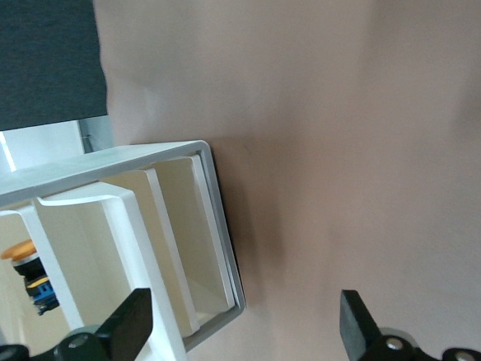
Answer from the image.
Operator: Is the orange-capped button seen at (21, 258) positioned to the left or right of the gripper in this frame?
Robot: left
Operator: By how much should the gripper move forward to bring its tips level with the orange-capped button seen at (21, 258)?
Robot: 0.163 meters
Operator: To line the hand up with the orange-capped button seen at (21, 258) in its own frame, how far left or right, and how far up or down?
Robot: left: 0.245 meters; down: 0.027 meters
